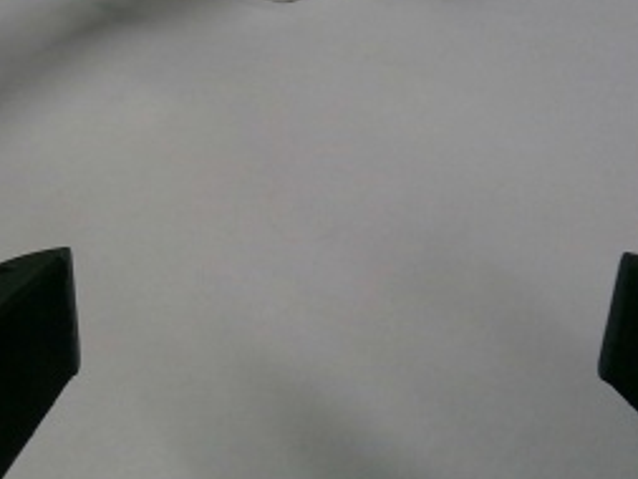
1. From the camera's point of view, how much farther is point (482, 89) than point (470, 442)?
Around 87 millimetres, I think.
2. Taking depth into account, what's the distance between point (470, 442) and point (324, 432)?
That's roughly 41 millimetres.
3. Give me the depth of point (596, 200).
Around 194 millimetres.
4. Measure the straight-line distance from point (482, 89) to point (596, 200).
About 75 millimetres apart.
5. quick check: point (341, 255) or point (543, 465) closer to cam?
Point (543, 465), it seems.
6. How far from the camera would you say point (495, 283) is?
It's about 182 millimetres away.
